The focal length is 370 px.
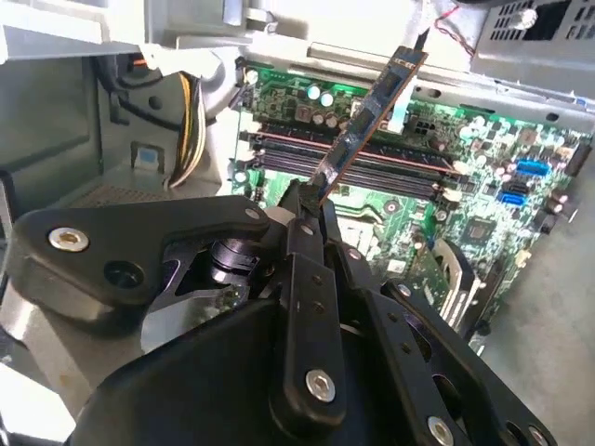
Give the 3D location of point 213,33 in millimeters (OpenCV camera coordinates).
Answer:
(-39, -88, 171)

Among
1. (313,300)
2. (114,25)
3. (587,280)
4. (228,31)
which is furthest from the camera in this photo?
(587,280)

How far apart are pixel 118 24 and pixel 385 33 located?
0.630 ft

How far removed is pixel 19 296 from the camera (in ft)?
0.210

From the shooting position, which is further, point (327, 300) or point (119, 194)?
point (119, 194)

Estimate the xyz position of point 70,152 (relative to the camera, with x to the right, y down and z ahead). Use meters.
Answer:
(-0.156, -0.048, 0.252)

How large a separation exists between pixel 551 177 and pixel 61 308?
0.307m

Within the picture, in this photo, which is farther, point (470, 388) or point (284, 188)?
point (284, 188)

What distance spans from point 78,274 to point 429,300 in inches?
9.34

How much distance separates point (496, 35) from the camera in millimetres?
213

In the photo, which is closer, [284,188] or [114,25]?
[114,25]

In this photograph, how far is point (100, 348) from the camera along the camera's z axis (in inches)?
2.51

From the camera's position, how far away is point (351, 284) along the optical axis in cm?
10.8

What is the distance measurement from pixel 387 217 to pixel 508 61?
0.430 feet

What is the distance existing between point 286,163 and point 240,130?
0.135 ft

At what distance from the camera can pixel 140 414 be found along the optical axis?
5.2 cm

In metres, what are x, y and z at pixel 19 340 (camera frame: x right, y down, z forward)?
(-0.052, 0.022, 0.069)

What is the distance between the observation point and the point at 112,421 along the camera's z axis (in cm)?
5.0

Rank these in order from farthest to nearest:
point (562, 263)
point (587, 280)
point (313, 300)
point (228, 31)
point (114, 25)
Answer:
1. point (562, 263)
2. point (587, 280)
3. point (228, 31)
4. point (114, 25)
5. point (313, 300)

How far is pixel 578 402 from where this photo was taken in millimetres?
230

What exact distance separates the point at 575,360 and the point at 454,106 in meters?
0.186

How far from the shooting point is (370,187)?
272mm

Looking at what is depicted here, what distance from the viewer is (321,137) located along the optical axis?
245mm
